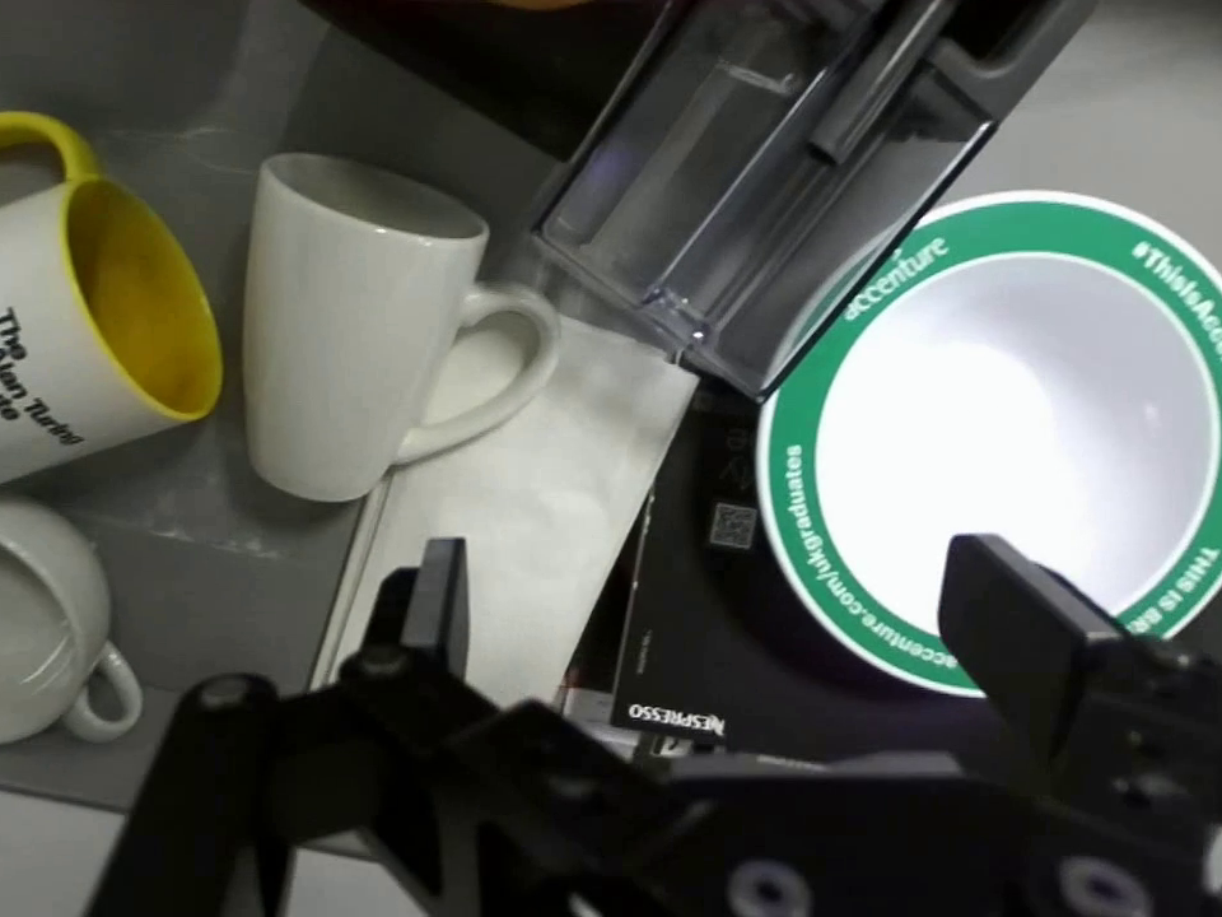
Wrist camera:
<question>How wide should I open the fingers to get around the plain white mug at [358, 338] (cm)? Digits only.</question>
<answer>10.0</answer>
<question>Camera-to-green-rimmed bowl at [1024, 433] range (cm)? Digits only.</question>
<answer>29.8</answer>
